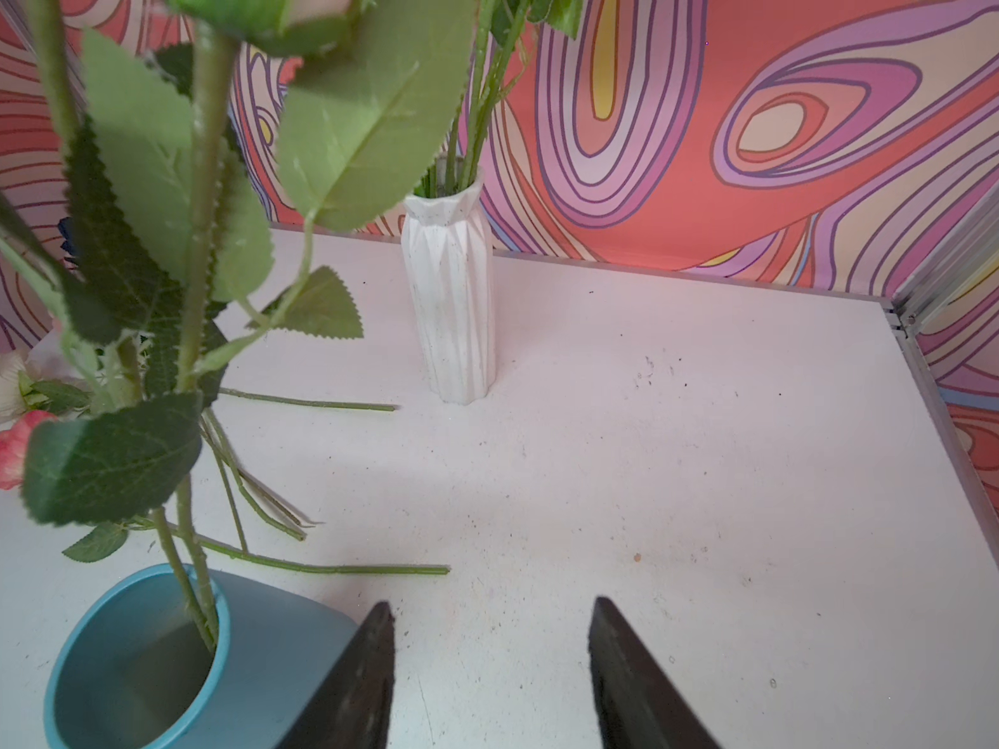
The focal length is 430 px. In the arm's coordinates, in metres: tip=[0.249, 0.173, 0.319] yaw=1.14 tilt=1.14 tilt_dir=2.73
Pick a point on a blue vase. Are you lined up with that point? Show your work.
Blue vase: at (282, 651)
Spot straight below the gripper: (497, 711)
Offset right in the picture ≈ -0.110 m
Offset up in the picture ≈ 0.013 m
Picture right, in the arm's axes = (cos(yaw), sin(yaw)) = (cos(1.14), sin(1.14)) = (0.418, 0.909)
Picture up, in the arm's axes = (-sin(yaw), cos(yaw)) = (-0.909, 0.418)
Move = offset right * picture right + offset up * picture up = -0.110 * (0.418, 0.909) + 0.013 * (-0.909, 0.418) = (-0.058, -0.095) m
Goal = tip + move = (0.249, 0.173) + (-0.058, -0.095) = (0.191, 0.078) m
Length of the move = sqrt((-0.058)^2 + (-0.095)^2) = 0.111 m
Lined up (within 0.02 m)? 0.111 >= 0.02, so no
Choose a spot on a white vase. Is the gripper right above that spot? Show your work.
White vase: at (450, 296)
Spot straight below the gripper: (497, 711)
Offset right in the picture ≈ -0.042 m
Offset up in the picture ≈ 0.274 m
Picture right, in the arm's axes = (cos(yaw), sin(yaw)) = (cos(1.14), sin(1.14)) = (0.418, 0.909)
Picture up, in the arm's axes = (-sin(yaw), cos(yaw)) = (-0.909, 0.418)
Move = offset right * picture right + offset up * picture up = -0.042 * (0.418, 0.909) + 0.274 * (-0.909, 0.418) = (-0.267, 0.076) m
Goal = tip + move = (0.249, 0.173) + (-0.267, 0.076) = (-0.018, 0.249) m
Length of the move = sqrt((-0.267)^2 + 0.076^2) = 0.278 m
Lined up (within 0.02 m)? 0.278 >= 0.02, so no
